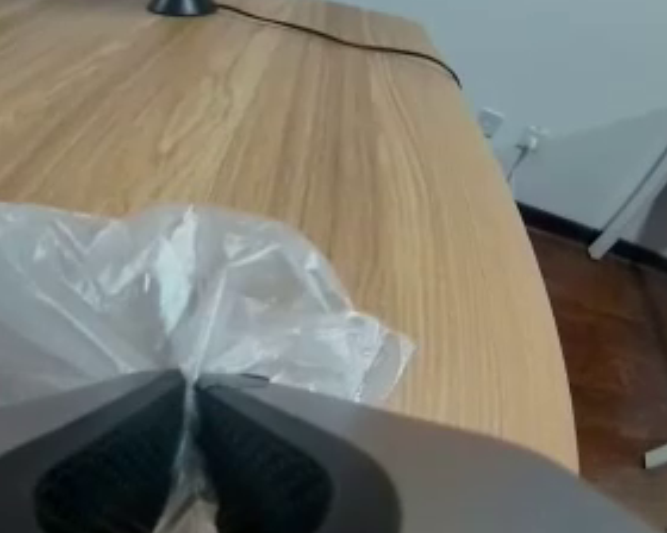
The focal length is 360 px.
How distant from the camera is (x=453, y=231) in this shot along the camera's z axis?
215 mm

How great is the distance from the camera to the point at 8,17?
0.25 metres

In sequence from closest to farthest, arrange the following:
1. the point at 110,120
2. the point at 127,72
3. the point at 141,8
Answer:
the point at 110,120 < the point at 127,72 < the point at 141,8

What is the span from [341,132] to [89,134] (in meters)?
0.17

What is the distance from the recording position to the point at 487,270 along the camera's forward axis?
205mm

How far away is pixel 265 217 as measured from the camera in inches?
7.03

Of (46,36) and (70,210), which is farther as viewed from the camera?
(46,36)

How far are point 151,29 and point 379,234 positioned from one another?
32.6 cm

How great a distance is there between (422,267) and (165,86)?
218 millimetres

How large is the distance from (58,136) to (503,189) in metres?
0.30

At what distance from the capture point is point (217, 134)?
20.9cm

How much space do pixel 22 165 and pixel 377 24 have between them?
466 mm

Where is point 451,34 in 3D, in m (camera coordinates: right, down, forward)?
(0.388, -0.641, 0.959)

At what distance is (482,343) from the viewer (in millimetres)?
174

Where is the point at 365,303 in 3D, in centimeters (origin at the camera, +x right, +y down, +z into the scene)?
(1.4, 1.6, 16.7)

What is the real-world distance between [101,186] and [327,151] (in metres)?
0.14

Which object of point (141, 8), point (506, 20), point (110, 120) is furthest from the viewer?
point (506, 20)

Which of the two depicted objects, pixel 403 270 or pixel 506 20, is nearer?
pixel 403 270

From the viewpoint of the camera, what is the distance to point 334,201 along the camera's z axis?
0.20 meters

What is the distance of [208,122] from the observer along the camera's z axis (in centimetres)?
21.4

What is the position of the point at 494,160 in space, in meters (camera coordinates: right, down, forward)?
(0.128, -0.076, 0.282)

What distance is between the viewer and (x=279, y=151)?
21.5 cm

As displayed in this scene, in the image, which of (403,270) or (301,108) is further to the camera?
(301,108)
